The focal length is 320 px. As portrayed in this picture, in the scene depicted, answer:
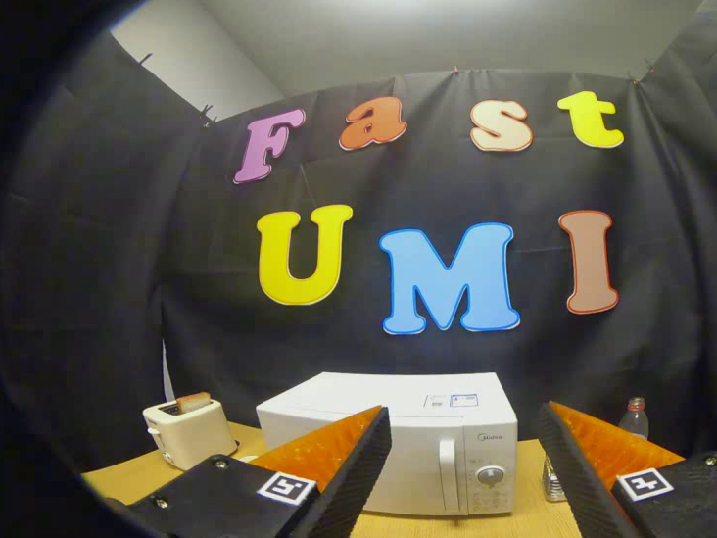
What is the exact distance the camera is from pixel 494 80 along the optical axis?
823mm

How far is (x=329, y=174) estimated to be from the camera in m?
0.943

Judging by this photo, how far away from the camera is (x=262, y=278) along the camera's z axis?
0.933 m

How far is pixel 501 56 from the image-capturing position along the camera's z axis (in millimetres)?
1494

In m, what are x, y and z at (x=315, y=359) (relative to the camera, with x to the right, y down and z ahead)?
(-0.128, 0.274, 0.846)

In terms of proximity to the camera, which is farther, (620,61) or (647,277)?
(620,61)

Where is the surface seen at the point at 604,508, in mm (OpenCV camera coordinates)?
(56, 75, 42)

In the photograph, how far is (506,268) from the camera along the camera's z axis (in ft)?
2.338

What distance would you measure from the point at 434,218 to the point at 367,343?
40.8 cm

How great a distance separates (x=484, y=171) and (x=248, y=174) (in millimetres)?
786

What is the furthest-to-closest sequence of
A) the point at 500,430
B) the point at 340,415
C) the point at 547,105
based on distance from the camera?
the point at 547,105, the point at 340,415, the point at 500,430

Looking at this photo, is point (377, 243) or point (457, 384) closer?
point (457, 384)

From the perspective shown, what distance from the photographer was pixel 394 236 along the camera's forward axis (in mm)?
831

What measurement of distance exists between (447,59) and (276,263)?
1.868 m

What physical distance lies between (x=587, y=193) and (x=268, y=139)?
3.491 feet

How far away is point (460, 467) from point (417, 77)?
1222 mm

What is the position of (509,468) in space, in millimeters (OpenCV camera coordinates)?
(176, 313, 317)

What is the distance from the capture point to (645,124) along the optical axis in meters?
0.584

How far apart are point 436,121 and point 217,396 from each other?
1.186m

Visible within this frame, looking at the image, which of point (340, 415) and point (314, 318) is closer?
point (340, 415)

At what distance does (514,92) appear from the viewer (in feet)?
2.587

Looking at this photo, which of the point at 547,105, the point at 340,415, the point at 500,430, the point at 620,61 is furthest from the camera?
the point at 620,61

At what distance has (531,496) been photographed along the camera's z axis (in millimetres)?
357
